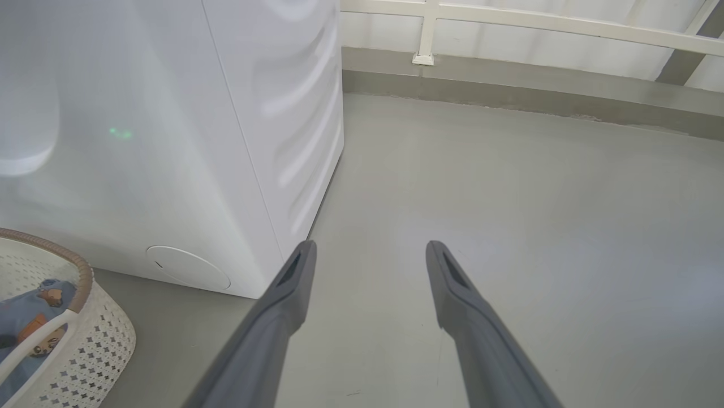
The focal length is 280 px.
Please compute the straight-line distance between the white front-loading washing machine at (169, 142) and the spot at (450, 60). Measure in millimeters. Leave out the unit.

921

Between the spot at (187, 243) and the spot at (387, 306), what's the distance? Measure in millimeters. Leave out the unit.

268

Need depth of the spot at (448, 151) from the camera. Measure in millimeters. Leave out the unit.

670

